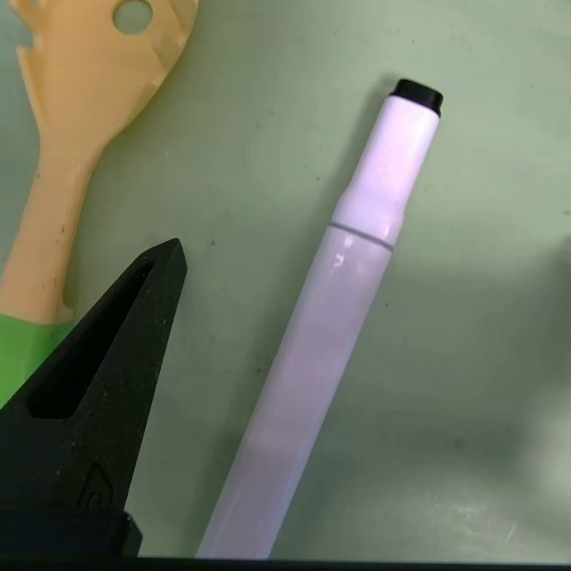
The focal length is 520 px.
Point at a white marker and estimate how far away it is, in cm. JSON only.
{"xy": [354, 251], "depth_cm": 11.8}
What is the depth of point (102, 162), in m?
0.123
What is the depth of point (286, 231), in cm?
12.4
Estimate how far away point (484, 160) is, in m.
0.125
